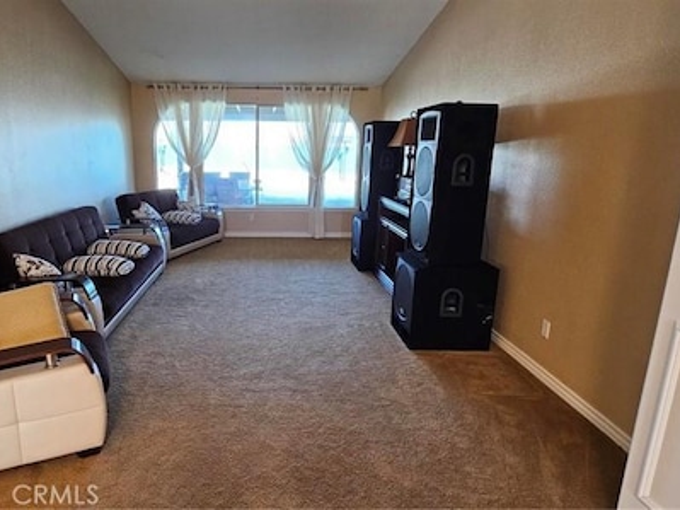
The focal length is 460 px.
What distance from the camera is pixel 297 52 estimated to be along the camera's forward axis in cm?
539

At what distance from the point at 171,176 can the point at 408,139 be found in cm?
434

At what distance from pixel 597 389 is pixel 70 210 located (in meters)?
4.19

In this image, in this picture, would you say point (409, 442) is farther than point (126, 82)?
No

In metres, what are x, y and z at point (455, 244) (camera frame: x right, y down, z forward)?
(0.72, -0.07, 3.19)

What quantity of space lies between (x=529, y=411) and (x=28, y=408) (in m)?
2.36

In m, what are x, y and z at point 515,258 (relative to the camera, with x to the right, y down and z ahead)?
(1.10, 0.02, 3.24)

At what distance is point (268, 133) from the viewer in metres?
6.93

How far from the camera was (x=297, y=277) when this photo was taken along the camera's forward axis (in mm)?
4837

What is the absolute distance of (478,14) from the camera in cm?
377

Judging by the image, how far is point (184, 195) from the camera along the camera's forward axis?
6.87 meters

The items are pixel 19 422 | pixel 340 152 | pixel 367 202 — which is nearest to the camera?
pixel 19 422

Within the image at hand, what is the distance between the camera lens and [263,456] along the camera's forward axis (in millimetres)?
1980

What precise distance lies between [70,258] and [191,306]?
1.07 metres

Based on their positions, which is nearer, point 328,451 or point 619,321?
point 328,451

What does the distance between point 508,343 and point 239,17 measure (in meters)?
3.77

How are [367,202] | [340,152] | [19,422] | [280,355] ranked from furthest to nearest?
[340,152]
[367,202]
[280,355]
[19,422]

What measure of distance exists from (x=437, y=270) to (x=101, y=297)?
226cm

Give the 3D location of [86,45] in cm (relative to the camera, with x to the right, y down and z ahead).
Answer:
(-270, -224, 450)

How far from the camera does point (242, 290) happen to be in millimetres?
4249

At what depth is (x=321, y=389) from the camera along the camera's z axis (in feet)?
8.46

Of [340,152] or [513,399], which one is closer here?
[513,399]

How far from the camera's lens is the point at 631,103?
234 cm
